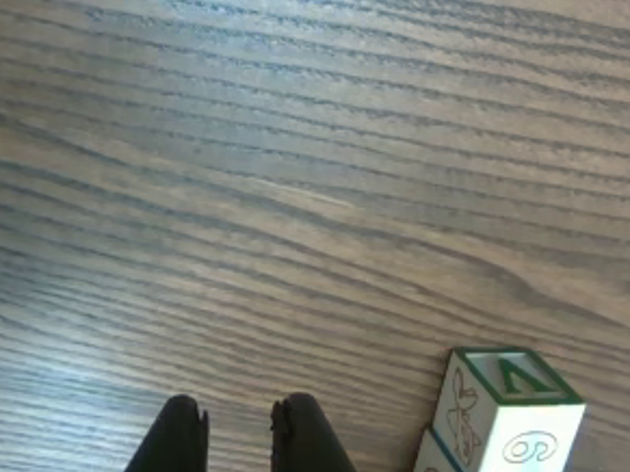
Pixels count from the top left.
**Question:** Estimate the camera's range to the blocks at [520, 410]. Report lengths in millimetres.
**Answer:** 214 mm.

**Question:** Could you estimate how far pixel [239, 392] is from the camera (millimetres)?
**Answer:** 220 mm.

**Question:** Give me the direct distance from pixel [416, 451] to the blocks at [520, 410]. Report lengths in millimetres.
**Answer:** 51 mm.

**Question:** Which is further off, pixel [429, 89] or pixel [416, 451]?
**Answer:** Pixel [416, 451].

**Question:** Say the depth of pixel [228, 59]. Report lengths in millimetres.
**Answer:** 176 mm.

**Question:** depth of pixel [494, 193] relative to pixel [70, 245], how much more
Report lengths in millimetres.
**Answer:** 33 mm.

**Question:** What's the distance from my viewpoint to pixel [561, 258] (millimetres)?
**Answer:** 235 mm.

